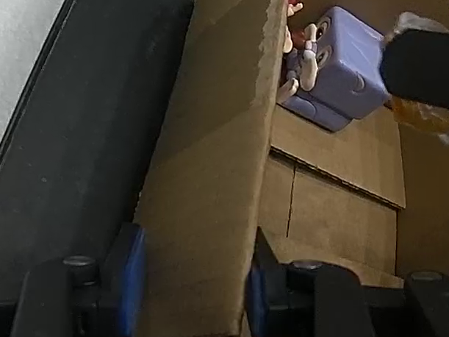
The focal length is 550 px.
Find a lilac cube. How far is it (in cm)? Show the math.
Location: (348, 84)
Endpoints: (345, 115), (356, 18)
Apparent size = sqrt((356 - 345)^2 + (115 - 18)^2) = 98 px
True size ≈ 4.9 cm
Distance from the camera = focal length * true size / apparent size = 550 * 4.9 / 98 = 27.5 cm
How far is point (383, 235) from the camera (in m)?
0.275
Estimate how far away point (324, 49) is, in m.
0.255
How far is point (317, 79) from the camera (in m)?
0.256
